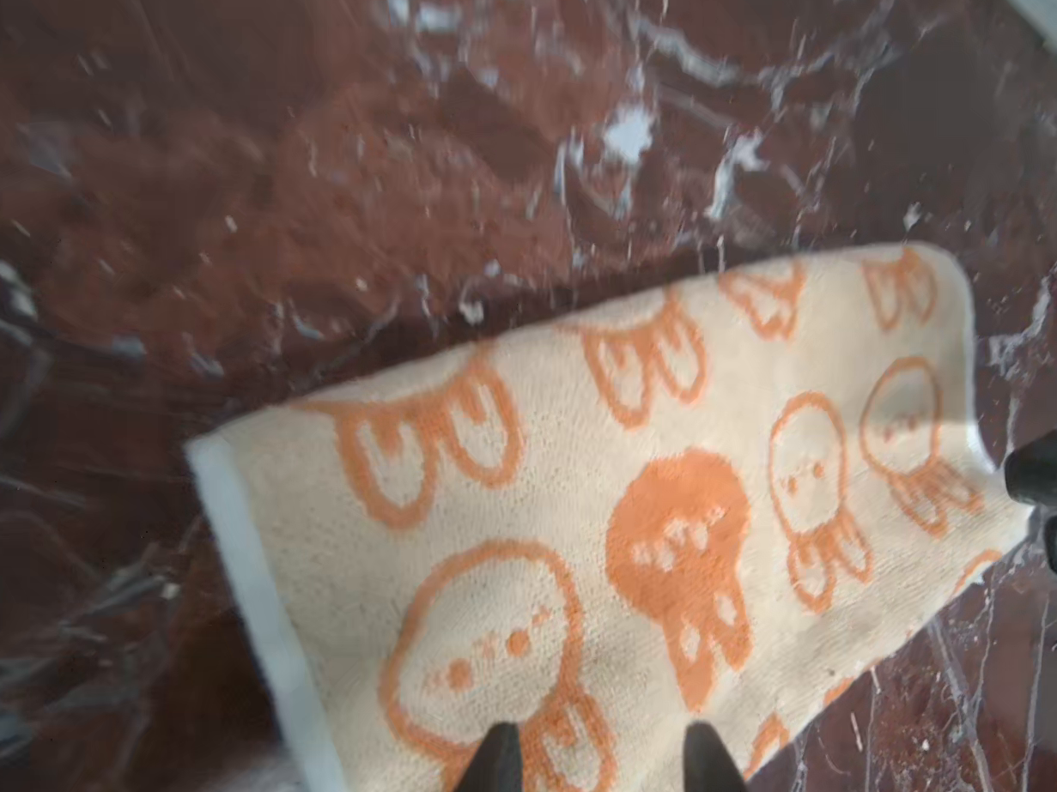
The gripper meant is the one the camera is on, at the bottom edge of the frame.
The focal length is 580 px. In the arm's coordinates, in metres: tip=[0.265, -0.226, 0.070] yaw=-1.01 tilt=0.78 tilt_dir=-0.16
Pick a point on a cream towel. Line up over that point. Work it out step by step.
Cream towel: pixel (621, 522)
Going straight down, the gripper lands at: (490, 685)
Error right in the image ≈ 0.035 m
Error up in the image ≈ 0.032 m
Image right, in the arm's axes = (cos(yaw), sin(yaw)) = (cos(-1.01), sin(-1.01)) = (0.532, -0.847)
Image up, in the arm's axes = (-sin(yaw), cos(yaw)) = (0.847, 0.532)
Move = error right * image right + error up * image up = 0.035 * (0.532, -0.847) + 0.032 * (0.847, 0.532) = (0.046, -0.013) m
Goal = tip + move = (0.265, -0.226) + (0.046, -0.013) = (0.311, -0.239) m
Distance to move = sqrt(0.046^2 + (-0.013)^2) = 0.048 m
Lined up before moving (within 0.02 m)? 0.048 >= 0.02, so no
